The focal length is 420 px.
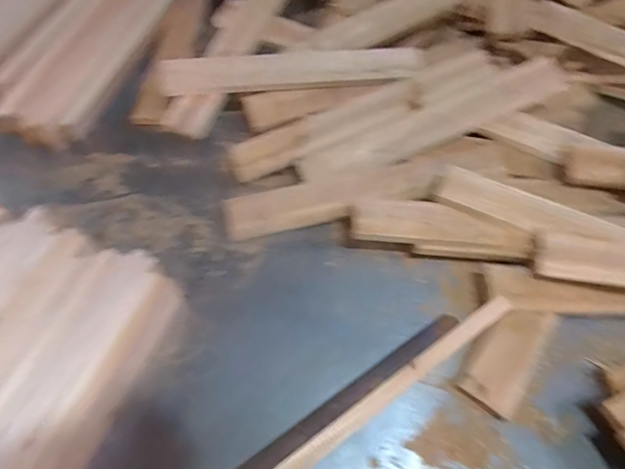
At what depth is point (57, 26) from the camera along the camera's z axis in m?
0.811

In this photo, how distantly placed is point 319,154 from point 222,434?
0.466 meters

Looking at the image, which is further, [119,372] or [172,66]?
[172,66]

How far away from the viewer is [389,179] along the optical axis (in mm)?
732

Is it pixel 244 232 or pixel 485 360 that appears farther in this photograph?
pixel 244 232

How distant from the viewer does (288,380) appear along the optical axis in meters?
0.582

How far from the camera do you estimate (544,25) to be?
0.796 meters

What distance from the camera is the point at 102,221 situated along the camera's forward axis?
2.335 ft

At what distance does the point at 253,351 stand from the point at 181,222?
0.256 metres

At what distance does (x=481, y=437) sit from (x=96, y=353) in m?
0.509

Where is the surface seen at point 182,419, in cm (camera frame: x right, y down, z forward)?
(-17.1, 24.2, 55.0)

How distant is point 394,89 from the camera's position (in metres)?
0.771

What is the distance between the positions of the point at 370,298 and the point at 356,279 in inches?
1.47

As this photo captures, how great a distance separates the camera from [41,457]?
471 millimetres

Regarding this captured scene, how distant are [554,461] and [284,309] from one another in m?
0.400

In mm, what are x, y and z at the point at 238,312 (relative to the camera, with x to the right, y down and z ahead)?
(-112, 119, 636)

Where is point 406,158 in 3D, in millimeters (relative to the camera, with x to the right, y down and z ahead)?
(166, -134, 741)

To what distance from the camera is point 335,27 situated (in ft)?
2.827

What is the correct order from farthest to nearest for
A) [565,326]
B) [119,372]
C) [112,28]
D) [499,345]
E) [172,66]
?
[112,28] > [172,66] > [565,326] > [499,345] > [119,372]

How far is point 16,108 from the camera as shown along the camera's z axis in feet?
2.648

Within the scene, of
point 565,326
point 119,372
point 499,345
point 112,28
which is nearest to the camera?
point 119,372

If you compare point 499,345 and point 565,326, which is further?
point 565,326

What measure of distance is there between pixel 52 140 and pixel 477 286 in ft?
2.704
